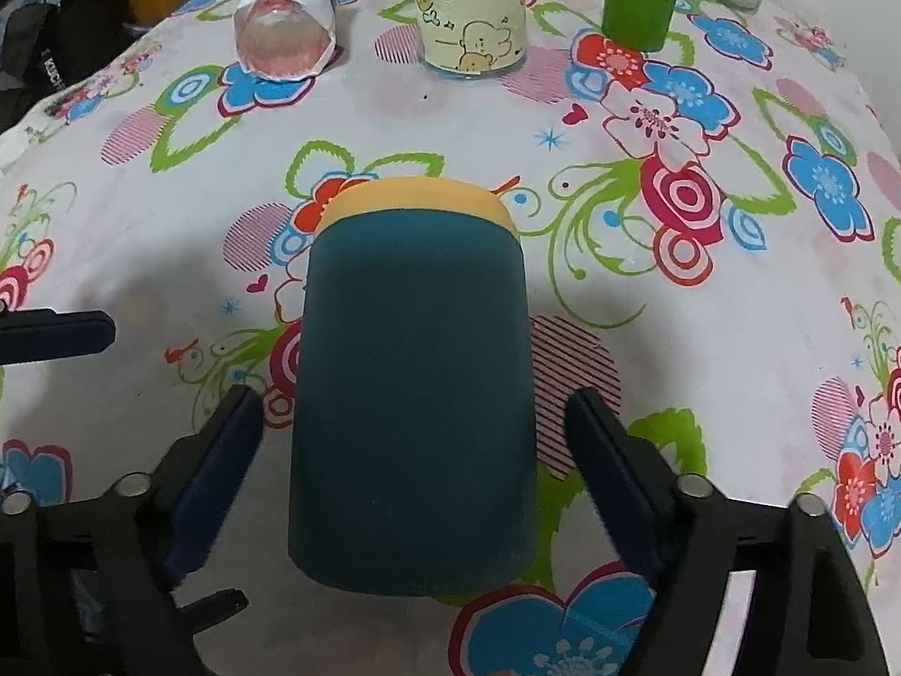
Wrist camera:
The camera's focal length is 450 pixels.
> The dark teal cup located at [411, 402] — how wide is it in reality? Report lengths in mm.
approx. 59mm
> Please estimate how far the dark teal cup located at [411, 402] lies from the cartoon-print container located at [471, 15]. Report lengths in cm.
approx. 19.5cm
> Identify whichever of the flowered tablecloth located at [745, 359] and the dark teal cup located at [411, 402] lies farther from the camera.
the flowered tablecloth
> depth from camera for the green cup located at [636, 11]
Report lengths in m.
approx. 0.236m
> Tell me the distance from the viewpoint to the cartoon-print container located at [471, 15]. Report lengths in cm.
approx. 20.3cm
